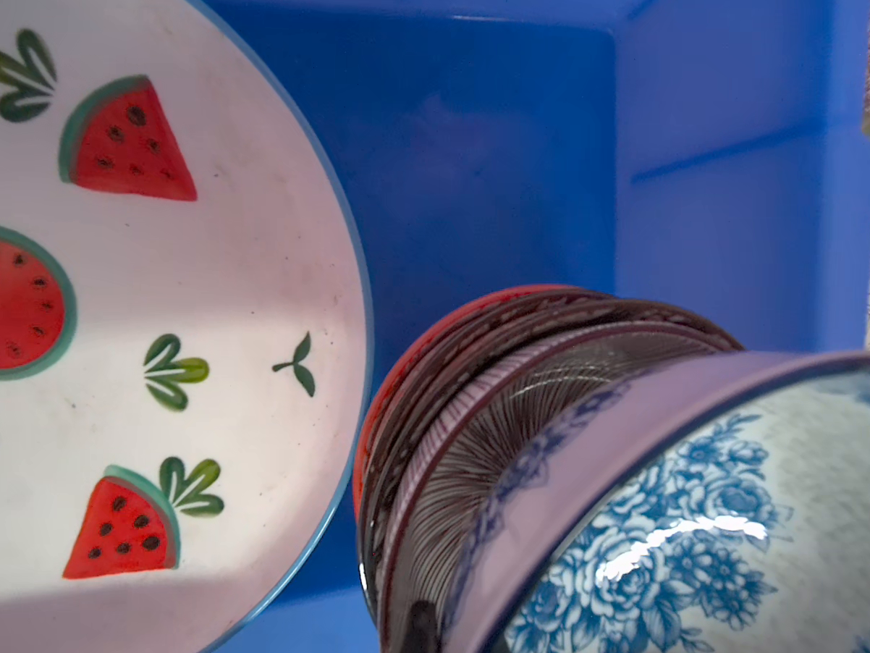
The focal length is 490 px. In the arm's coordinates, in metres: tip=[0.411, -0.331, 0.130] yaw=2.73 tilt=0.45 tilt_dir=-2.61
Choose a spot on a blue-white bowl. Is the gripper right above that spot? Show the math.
Blue-white bowl: pixel (742, 564)
Spot straight below the gripper: (388, 481)
Gap right in the image ~ 0.084 m
Gap up in the image ~ -0.007 m
Image right, in the arm's axes = (cos(yaw), sin(yaw)) = (cos(2.73), sin(2.73)) = (-0.916, 0.400)
Image up, in the arm's axes = (-sin(yaw), cos(yaw)) = (-0.400, -0.916)
Move = gap right * image right + gap up * image up = 0.084 * (-0.916, 0.400) + (-0.007) * (-0.400, -0.916) = (-0.074, 0.040) m
Goal = tip + move = (0.411, -0.331) + (-0.074, 0.040) = (0.337, -0.291) m
Length of the move = sqrt((-0.074)**2 + 0.040**2) = 0.084 m
Lined up (within 0.02 m)? 0.084 >= 0.02, so no
